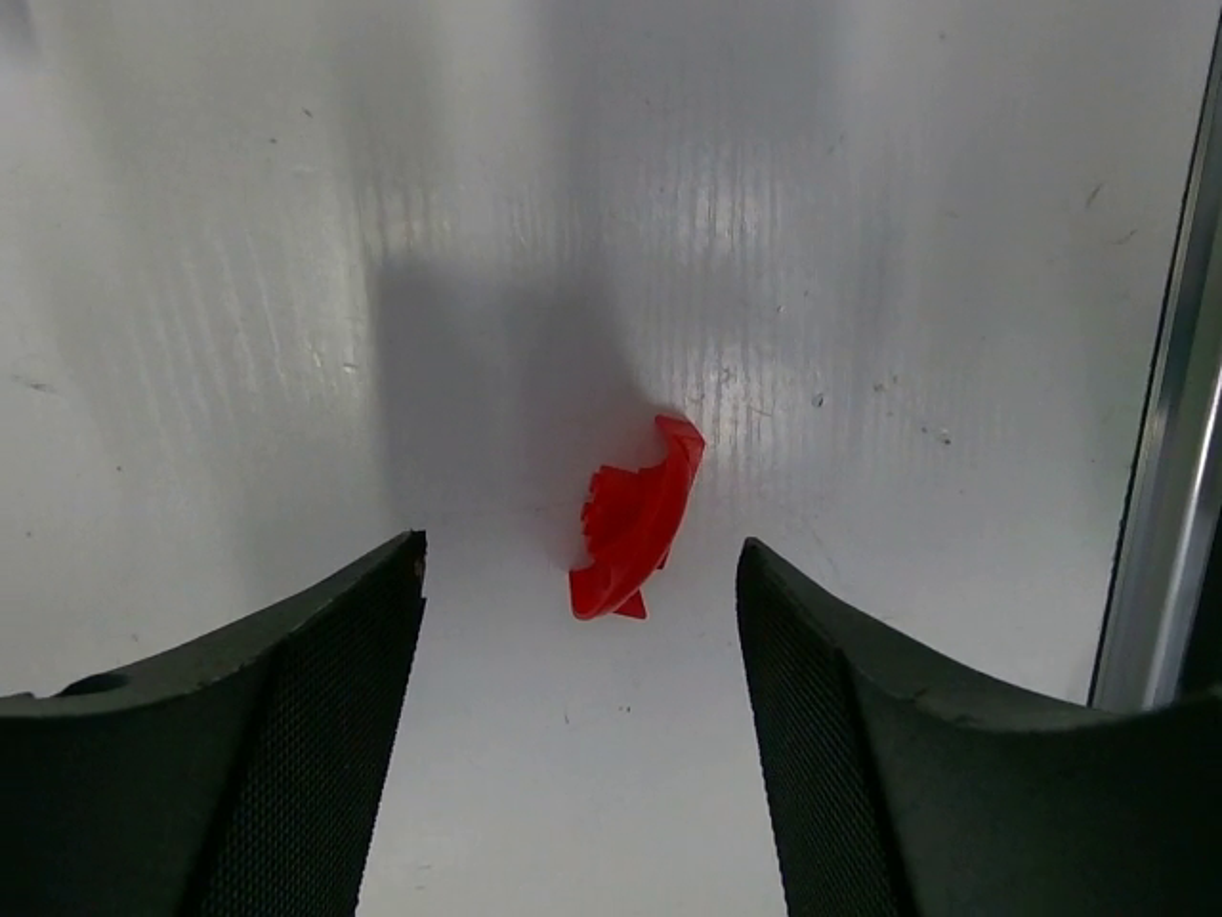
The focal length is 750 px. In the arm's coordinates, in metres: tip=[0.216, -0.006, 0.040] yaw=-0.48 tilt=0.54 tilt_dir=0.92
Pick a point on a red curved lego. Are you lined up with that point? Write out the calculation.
Red curved lego: at (636, 526)
Spot straight below the gripper: (570, 480)
Offset right in the picture ≈ 0.014 m
Offset up in the picture ≈ -0.006 m
Picture right, in the arm's axes = (cos(yaw), sin(yaw)) = (cos(-0.48), sin(-0.48)) = (0.887, -0.462)
Picture up, in the arm's axes = (-sin(yaw), cos(yaw)) = (0.462, 0.887)
Move = offset right · picture right + offset up · picture up = 0.014 · (0.887, -0.462) + (-0.006) · (0.462, 0.887) = (0.010, -0.012) m
Target = tip + move = (0.216, -0.006) + (0.010, -0.012) = (0.226, -0.018) m
Distance to move = √(0.010² + (-0.012)²) = 0.016 m
Lined up (within 0.02 m)? 0.016 < 0.02, so yes
